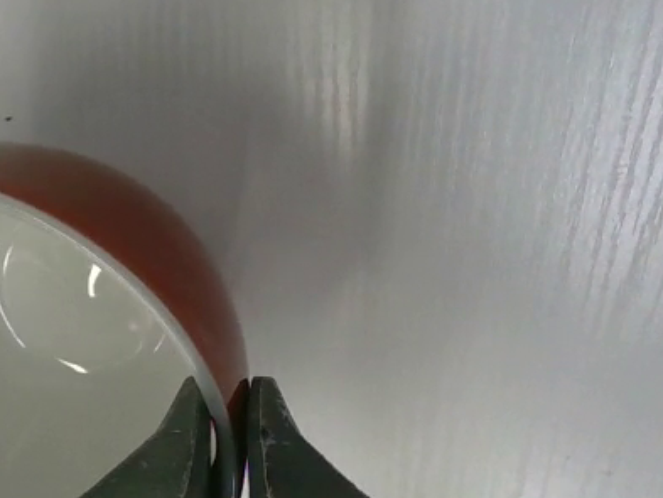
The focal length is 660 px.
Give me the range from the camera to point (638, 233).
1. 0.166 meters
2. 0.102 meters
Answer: 1
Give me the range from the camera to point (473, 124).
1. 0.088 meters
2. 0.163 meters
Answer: 2
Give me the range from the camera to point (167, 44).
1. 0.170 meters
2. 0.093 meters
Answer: 1
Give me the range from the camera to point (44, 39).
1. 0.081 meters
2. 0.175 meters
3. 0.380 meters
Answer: 2
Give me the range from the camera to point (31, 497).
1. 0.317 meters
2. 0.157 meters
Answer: 2
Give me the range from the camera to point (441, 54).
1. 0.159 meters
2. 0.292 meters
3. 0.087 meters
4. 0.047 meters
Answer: 1
